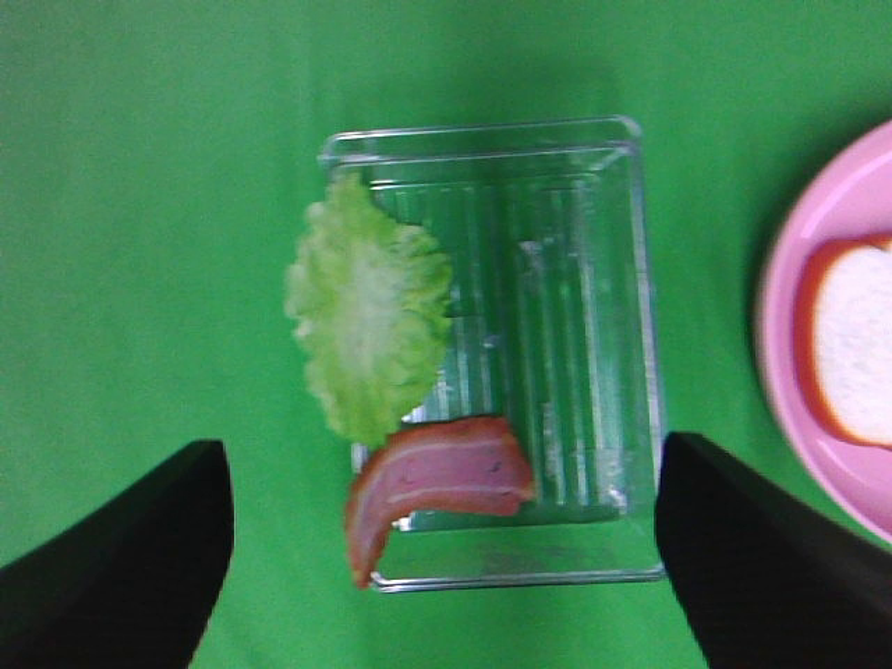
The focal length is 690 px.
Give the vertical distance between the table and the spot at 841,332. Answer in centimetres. 2.7 centimetres
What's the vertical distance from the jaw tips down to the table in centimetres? 22.0 centimetres
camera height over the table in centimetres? 33.9 centimetres
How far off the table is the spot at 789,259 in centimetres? 2.2 centimetres
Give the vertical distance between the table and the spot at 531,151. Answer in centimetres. 2.0 centimetres
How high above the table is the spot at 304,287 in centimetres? 8.5 centimetres
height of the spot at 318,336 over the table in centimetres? 8.3 centimetres
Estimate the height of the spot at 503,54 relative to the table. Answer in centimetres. 0.0 centimetres
